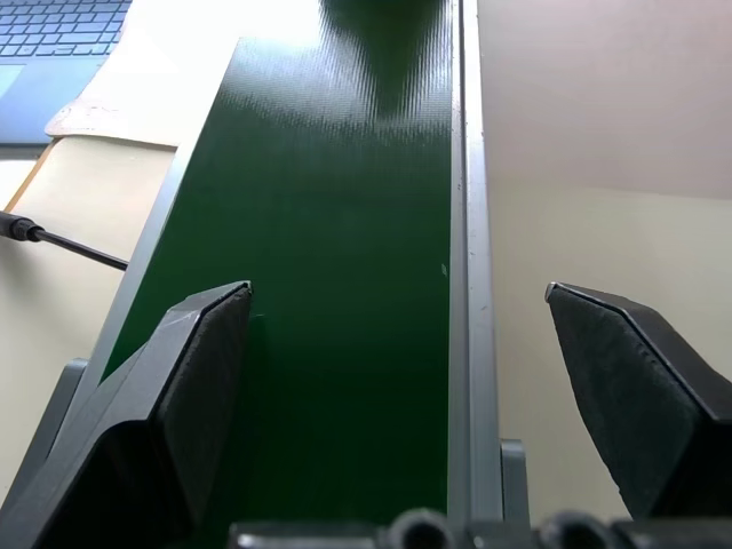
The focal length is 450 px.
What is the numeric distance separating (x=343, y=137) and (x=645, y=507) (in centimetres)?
11.5

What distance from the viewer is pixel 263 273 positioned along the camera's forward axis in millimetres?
114

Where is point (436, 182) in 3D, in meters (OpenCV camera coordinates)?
(0.020, -0.026, 0.125)

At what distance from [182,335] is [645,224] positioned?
0.168m

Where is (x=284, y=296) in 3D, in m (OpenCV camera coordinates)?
(-0.019, 0.005, 0.111)

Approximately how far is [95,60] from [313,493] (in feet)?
1.296

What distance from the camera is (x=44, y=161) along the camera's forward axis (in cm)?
22.2

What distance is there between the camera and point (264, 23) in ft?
0.567

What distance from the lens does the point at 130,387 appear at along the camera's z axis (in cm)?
6.2

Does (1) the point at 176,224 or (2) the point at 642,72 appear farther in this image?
(2) the point at 642,72

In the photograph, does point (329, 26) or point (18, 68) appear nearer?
point (329, 26)

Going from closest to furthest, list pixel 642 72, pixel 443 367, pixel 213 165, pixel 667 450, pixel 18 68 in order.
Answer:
1. pixel 667 450
2. pixel 443 367
3. pixel 213 165
4. pixel 642 72
5. pixel 18 68

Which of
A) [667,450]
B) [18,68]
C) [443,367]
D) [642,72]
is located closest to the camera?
[667,450]

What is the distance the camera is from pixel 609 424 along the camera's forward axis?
3.05 inches

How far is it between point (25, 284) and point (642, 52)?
0.967ft

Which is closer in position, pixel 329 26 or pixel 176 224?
pixel 176 224

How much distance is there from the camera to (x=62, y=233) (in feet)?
0.615

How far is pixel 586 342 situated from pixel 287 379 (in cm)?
6.1

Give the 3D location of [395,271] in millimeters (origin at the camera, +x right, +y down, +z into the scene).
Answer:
(8, -1, 114)

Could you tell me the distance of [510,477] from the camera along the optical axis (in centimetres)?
9.0

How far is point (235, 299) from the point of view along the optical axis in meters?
0.090

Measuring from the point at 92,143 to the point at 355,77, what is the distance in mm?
142

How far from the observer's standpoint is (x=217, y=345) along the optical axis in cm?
7.8
